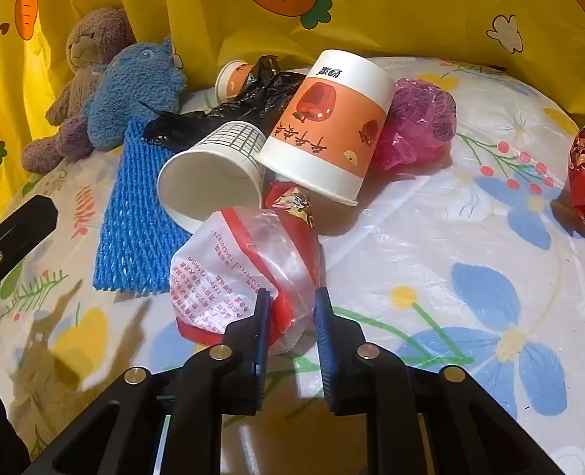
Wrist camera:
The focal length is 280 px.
[request] What's the z-distance of the point at (290, 126) from the camera (cm)?
[reply] 14.6cm
[request] What's the z-distance of the point at (510, 129) from the camera (cm)?
[reply] 20.5cm
[request] What's the z-distance of the point at (267, 40) from the camera (cm)?
[reply] 38.4cm
[request] What's the z-distance of the point at (333, 440) from the camera (cm)?
[reply] 9.8cm
[request] What's the z-distance of the point at (517, 118) from the camera (cm)?
[reply] 21.0cm
[request] What's the z-distance of the point at (507, 266) from the camera (cm)?
[reply] 13.2cm
[request] For this image, determine the depth of the point at (479, 32). In cm, please.
[reply] 23.7cm
[request] Now find how far the point at (507, 266) is from the point at (479, 32). In cm, please.
[reply] 33.0cm
